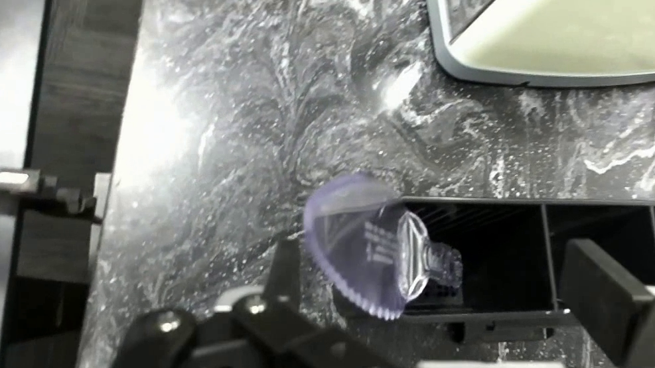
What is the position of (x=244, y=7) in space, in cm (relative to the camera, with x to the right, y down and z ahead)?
(-6.1, -13.1, 36.8)

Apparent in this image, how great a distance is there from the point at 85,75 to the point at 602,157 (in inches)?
41.75

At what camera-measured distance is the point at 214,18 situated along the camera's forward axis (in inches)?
14.17

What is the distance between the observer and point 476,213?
0.275 metres

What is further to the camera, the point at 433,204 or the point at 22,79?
the point at 22,79

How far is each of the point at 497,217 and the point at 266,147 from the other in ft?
0.538

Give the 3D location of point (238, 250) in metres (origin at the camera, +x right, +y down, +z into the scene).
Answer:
(-0.060, 0.045, 0.327)

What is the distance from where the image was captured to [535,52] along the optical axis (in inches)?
14.41

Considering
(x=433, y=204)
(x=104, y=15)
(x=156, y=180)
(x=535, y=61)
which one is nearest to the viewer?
(x=433, y=204)

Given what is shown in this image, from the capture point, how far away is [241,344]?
0.109m

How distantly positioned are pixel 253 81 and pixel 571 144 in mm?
275

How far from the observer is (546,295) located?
25.8 cm

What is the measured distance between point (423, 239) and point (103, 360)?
0.204 m

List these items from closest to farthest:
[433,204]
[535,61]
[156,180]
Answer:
[433,204] → [156,180] → [535,61]

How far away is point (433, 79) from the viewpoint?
40.0cm

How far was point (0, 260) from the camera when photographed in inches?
12.03

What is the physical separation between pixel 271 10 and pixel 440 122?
0.157 meters

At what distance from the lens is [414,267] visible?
24.1cm

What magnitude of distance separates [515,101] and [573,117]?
0.057 meters

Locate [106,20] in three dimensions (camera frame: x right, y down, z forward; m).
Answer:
(-0.510, -0.379, 1.154)

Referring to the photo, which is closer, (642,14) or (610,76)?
(642,14)

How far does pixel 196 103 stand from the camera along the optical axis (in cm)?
34.3
